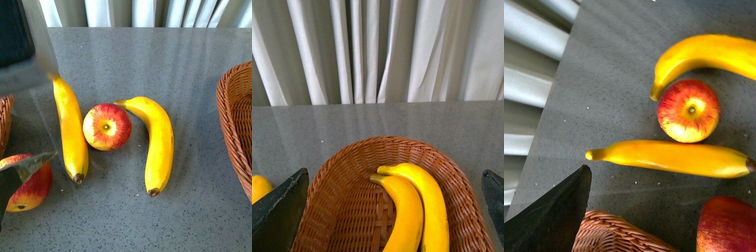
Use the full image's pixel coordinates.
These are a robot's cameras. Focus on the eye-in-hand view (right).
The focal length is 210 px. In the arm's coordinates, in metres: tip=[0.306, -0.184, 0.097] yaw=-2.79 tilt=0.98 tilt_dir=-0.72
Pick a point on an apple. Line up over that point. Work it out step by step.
Apple: pixel (734, 225)
Going straight down, the gripper lands at: (748, 184)
Offset right in the picture ≈ -0.002 m
Offset up in the picture ≈ -0.037 m
Picture right, in the arm's axes = (cos(yaw), sin(yaw)) = (cos(-2.79), sin(-2.79)) = (-0.939, -0.344)
Picture up, in the arm's axes = (-sin(yaw), cos(yaw)) = (0.344, -0.939)
Move = offset right × picture right + offset up × picture up = -0.002 × (-0.939, -0.344) + (-0.037) × (0.344, -0.939) = (-0.011, 0.035) m
Goal = tip + move = (0.306, -0.184) + (-0.011, 0.035) = (0.295, -0.149) m
Distance to move = √((-0.011)² + 0.035²) = 0.037 m
Lined up before moving (within 0.02 m)? 0.037 ≥ 0.02, so no
